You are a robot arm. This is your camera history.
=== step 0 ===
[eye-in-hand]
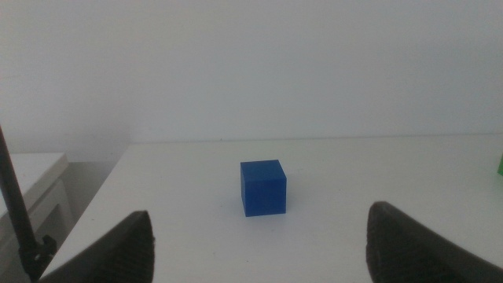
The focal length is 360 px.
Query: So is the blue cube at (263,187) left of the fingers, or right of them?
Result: right
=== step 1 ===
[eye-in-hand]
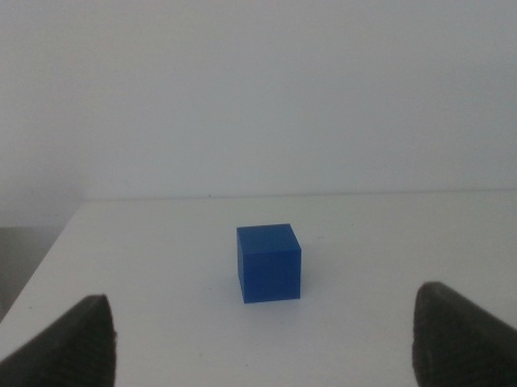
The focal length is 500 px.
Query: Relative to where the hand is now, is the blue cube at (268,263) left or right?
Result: right
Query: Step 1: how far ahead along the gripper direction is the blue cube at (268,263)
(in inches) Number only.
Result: 11.4
